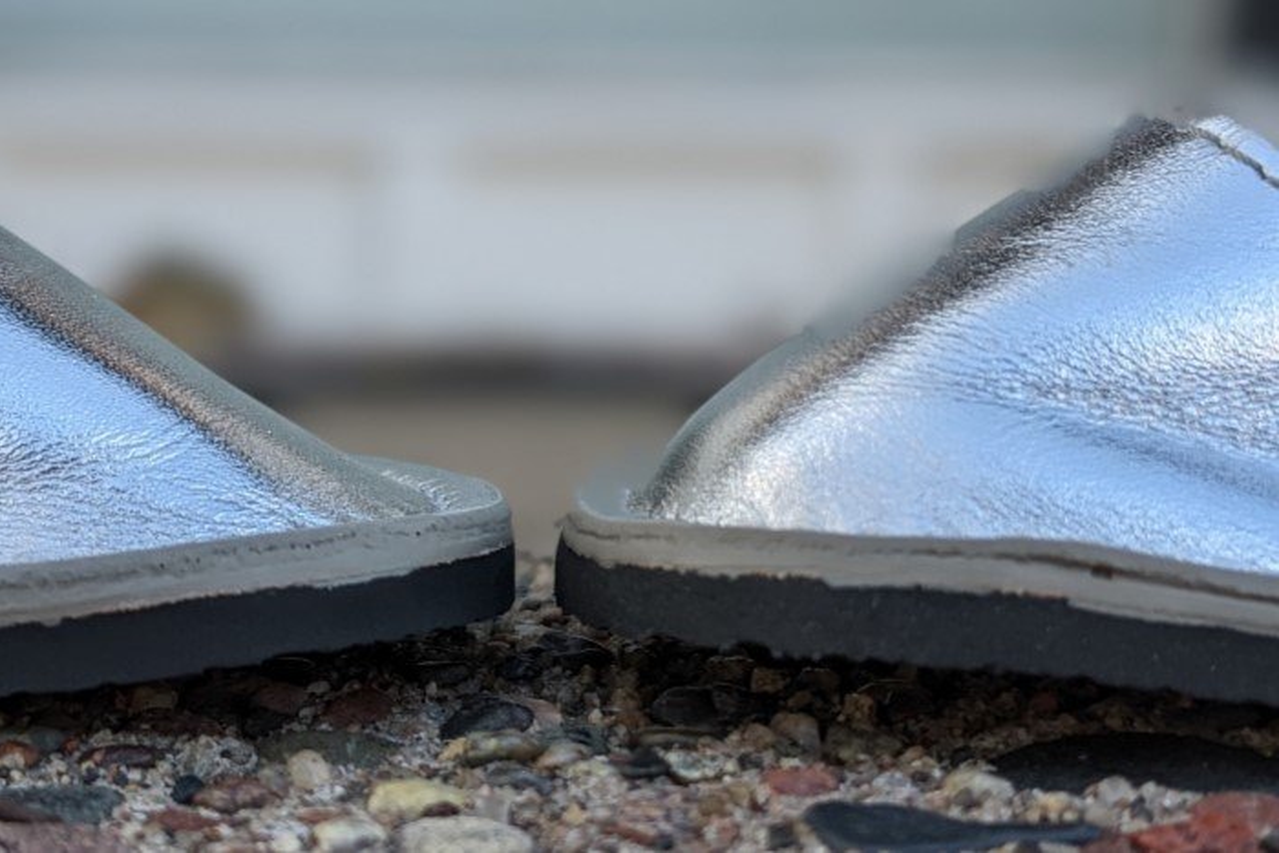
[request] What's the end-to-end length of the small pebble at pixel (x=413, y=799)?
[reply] 1.3 centimeters.
